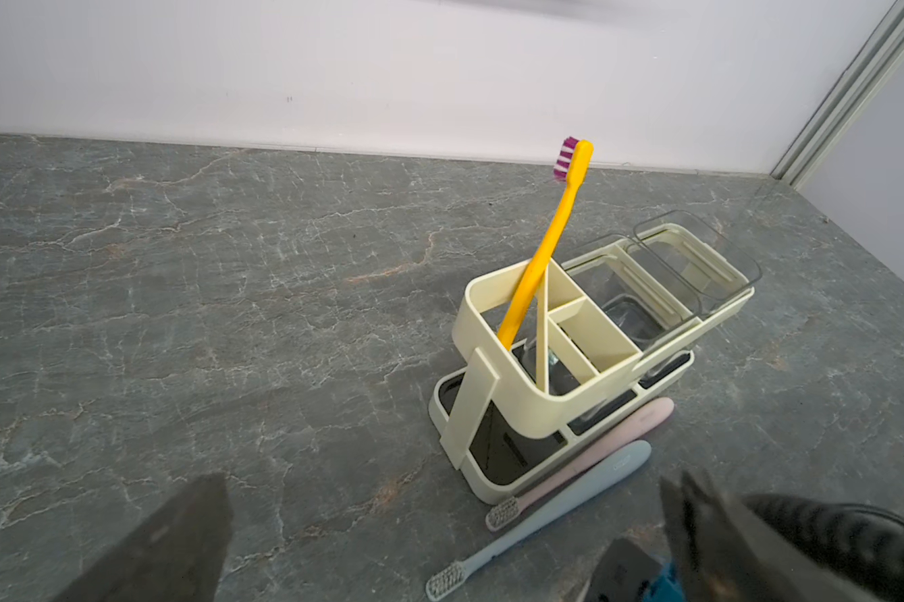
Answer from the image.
vertical offset of the yellow toothbrush at (575, 155) from the tool axis in the tool frame? Give it in centimeters.

1.5cm up

How far away along the pointing direction is the yellow toothbrush at (575, 155) from the gripper fingertips? Give it in centimeters.

18.3cm

How far apart sideways are the gripper tips and the yellow toothbrush at (575, 155), and in what direction? Give it in centimeters.

7.5cm right

